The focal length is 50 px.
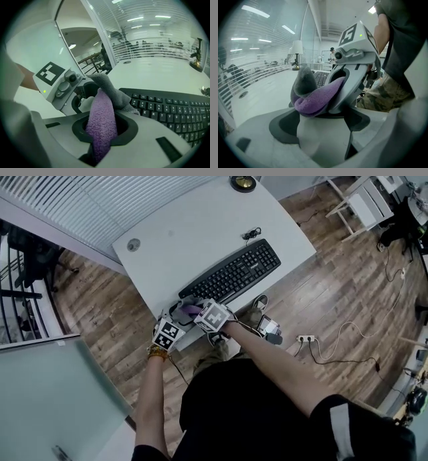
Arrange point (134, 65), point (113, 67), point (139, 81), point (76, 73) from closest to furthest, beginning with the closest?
point (139, 81)
point (134, 65)
point (113, 67)
point (76, 73)

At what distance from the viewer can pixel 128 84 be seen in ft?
0.632

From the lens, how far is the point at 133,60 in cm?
37.2

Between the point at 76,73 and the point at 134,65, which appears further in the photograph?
the point at 76,73

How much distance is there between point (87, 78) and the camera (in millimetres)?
145

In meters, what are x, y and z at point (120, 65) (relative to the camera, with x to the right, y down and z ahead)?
(0.122, -0.161, 0.390)

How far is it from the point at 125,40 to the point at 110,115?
1.831 ft

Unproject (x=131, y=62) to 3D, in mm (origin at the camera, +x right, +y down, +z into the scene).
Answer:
(204, -172, 350)

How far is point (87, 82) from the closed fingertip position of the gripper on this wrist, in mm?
80

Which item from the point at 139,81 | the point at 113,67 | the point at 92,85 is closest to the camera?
the point at 92,85

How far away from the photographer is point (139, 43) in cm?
30.4

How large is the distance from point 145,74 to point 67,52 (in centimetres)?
139.8

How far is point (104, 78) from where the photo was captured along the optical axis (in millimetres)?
92

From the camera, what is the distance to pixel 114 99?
95 millimetres

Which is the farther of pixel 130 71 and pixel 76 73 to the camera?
pixel 76 73

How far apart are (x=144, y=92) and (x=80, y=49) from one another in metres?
3.479

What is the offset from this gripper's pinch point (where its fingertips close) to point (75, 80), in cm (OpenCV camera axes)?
(-6.8, -6.2, 0.4)

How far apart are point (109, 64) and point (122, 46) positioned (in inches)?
33.09

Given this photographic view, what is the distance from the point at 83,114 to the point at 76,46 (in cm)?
346.8

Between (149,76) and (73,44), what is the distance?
3505 millimetres

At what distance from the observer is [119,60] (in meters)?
0.500

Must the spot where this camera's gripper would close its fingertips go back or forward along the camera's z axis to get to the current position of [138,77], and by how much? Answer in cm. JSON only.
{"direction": "forward", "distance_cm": 8.9}

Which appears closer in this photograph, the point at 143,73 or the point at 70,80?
the point at 70,80

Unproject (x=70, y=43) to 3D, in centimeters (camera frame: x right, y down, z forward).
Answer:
(-194.2, -223.5, 191.4)

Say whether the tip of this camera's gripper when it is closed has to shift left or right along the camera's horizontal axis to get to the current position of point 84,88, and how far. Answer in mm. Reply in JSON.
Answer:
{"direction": "left", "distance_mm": 52}

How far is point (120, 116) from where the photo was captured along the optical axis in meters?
0.070

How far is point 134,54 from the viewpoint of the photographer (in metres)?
0.383
